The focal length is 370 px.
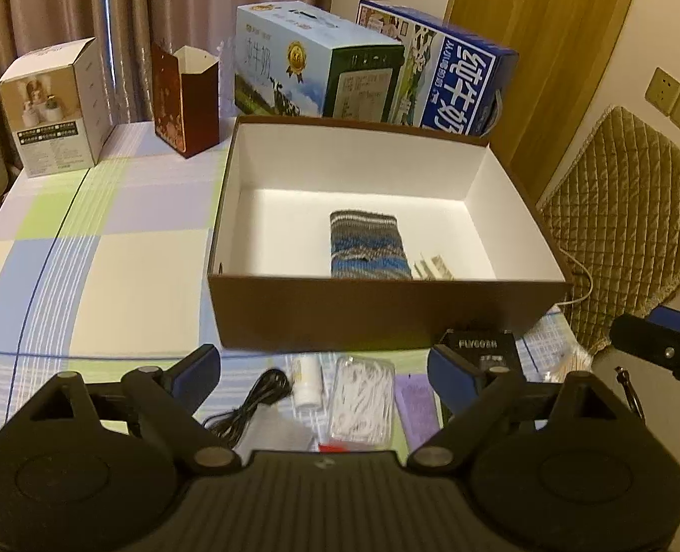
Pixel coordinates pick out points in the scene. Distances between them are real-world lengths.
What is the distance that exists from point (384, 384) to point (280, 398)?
0.095m

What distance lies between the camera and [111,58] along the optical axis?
101.6 cm

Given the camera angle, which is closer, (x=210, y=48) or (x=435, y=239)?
(x=435, y=239)

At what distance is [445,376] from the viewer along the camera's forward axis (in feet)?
0.417

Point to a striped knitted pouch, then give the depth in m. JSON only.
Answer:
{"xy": [366, 244], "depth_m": 0.435}

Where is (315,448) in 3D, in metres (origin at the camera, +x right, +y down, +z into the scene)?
(-0.020, 0.155, 0.310)

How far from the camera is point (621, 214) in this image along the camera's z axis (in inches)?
26.54

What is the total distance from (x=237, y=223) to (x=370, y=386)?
0.249m

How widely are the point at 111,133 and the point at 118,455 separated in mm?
674

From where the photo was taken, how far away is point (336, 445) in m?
0.299

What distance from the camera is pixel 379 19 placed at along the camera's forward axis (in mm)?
526

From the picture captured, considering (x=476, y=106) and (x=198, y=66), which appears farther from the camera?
(x=476, y=106)

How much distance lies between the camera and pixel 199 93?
18.02 inches

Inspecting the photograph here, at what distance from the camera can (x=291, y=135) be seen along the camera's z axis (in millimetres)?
436

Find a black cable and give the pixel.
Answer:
(254, 404)

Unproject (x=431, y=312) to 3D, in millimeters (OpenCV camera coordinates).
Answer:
(82, 32, 327)

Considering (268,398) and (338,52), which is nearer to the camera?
(268,398)

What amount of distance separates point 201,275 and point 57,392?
0.342 m

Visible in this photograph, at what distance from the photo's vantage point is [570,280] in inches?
12.72
